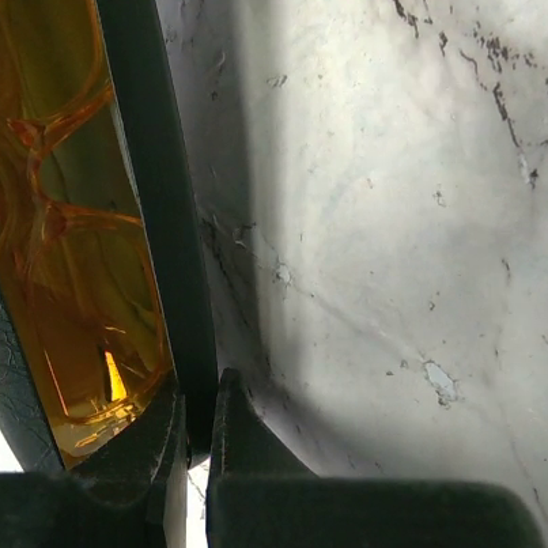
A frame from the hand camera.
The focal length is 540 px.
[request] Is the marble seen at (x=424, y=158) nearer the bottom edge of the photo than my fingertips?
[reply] no
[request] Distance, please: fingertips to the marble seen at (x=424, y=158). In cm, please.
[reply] 8.3
